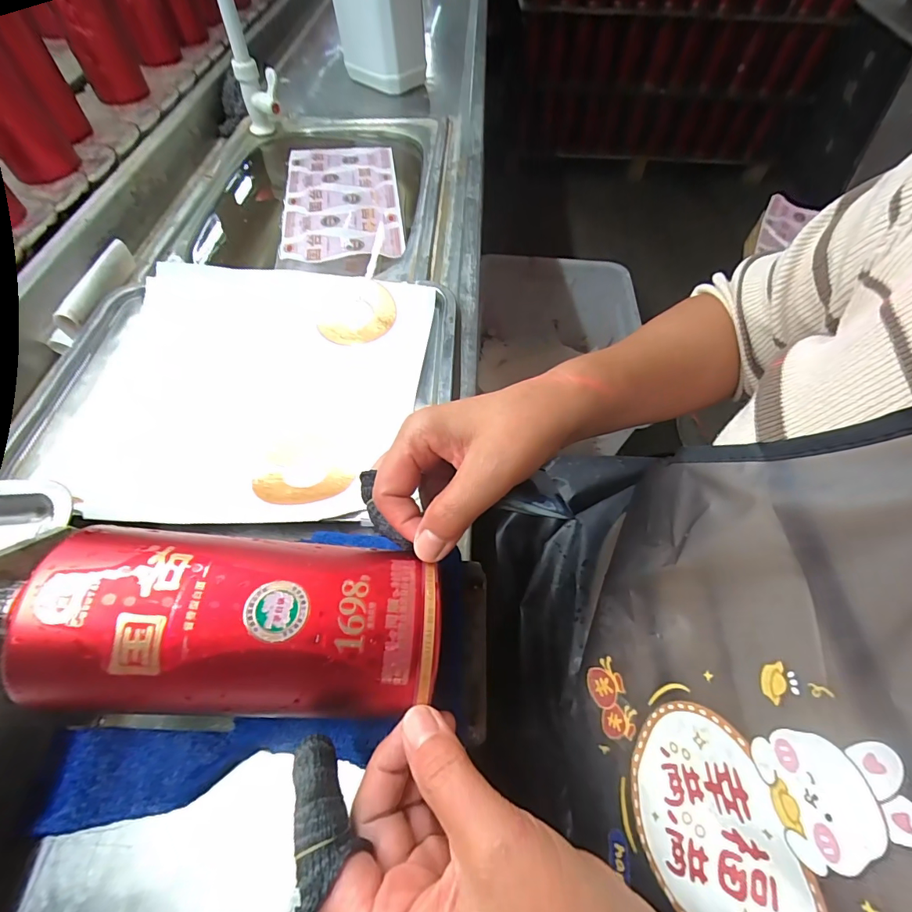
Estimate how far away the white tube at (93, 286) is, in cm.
47.3
